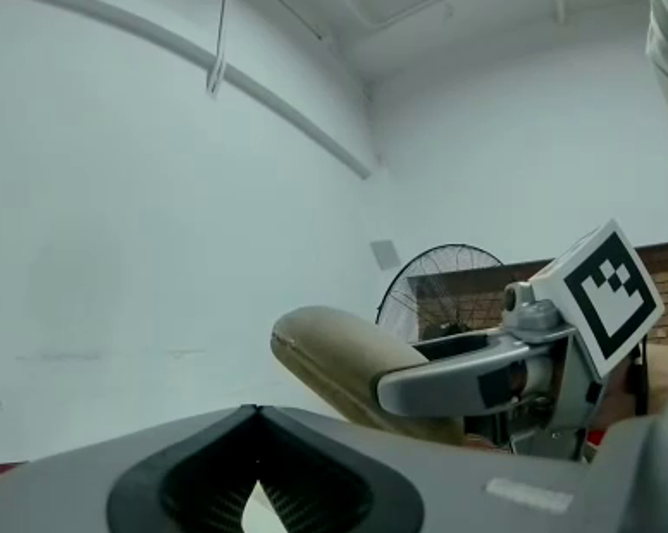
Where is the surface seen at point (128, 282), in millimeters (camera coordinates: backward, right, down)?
(-483, -478, 33)

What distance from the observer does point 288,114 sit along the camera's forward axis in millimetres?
1127

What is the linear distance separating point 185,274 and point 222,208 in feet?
0.844

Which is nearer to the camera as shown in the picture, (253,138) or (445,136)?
(253,138)

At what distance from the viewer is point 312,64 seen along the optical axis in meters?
1.379

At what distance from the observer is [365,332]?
0.202 m

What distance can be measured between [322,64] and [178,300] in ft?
5.600

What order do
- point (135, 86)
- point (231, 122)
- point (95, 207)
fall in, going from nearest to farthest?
point (95, 207)
point (135, 86)
point (231, 122)

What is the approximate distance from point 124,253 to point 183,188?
265mm

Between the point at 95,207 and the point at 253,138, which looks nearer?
the point at 95,207

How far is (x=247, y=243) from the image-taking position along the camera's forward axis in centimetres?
82.6

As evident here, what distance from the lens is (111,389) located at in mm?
402

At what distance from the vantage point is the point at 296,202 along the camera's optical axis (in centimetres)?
109.8

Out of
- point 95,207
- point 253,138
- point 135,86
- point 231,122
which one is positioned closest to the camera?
point 95,207

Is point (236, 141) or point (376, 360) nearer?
point (376, 360)

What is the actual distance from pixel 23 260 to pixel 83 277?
0.458 ft

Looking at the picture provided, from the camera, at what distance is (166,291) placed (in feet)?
1.853

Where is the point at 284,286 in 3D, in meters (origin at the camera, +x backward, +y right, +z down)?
(-0.955, -0.179, 0.073)

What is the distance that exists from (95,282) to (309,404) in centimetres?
89.9

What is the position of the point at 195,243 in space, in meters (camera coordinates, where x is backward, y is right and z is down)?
(-0.661, -0.385, -0.072)

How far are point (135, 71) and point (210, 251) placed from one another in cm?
63.1

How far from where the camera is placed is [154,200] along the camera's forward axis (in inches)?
22.34

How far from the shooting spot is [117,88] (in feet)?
1.613
